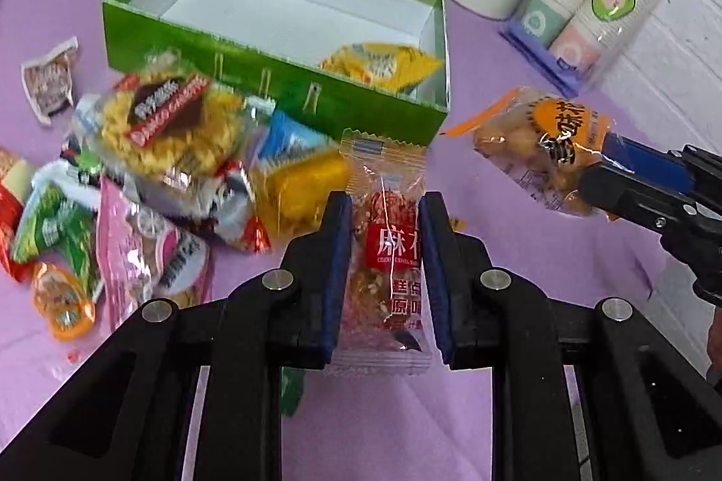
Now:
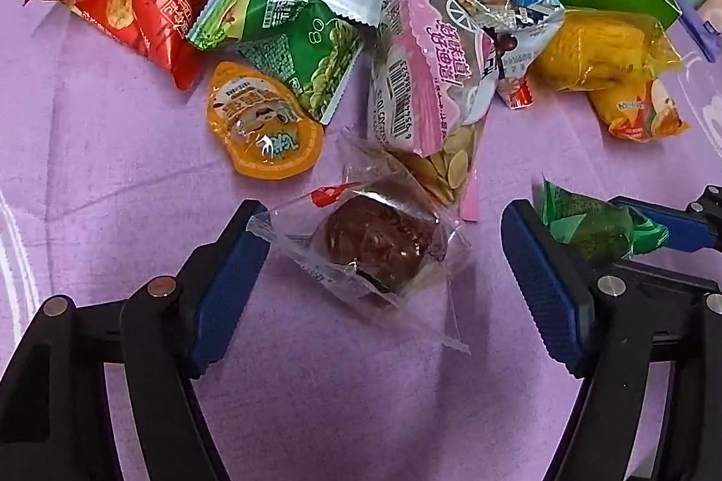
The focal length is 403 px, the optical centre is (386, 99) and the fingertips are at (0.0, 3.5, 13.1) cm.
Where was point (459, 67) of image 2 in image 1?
[141, 270]
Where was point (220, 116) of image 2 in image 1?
[39, 302]
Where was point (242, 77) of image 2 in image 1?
[50, 273]
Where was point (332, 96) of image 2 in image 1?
[98, 281]
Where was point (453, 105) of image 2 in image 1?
[133, 302]
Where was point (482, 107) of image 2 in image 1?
[190, 278]
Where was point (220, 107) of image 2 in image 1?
[39, 295]
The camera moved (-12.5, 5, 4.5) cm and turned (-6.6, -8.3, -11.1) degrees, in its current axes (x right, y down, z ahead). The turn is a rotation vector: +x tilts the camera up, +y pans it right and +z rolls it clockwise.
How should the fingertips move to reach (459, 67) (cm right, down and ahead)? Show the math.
Same point in image 1: (141, 270)
Lens distortion: too large to triangulate
Estimated depth ≈ 12.6 cm
Right of the camera = (x - centre x) × depth / focal length = (459 - 386) × 12.6 / 403 = 2.3 cm
Down from the camera = (y - centre y) × depth / focal length = (67 - 99) × 12.6 / 403 = -1.0 cm
Offset = (right, down, depth) - fingertips = (2.3, -1.0, 12.6) - (0.0, 3.5, 13.1) = (2.3, -4.5, -0.5) cm
Between the fingers? no
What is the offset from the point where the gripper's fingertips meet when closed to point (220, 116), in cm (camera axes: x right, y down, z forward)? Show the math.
Same point in image 1: (39, 302)
Lens distortion: too large to triangulate
Estimated depth ≈ 12.3 cm
Right of the camera ≈ -5.4 cm
Down from the camera ≈ 0.6 cm
Offset = (right, down, depth) - fingertips = (-5.4, 0.6, 12.3) - (0.0, 3.5, 13.1) = (-5.4, -2.9, -0.8) cm
Between the fingers? no
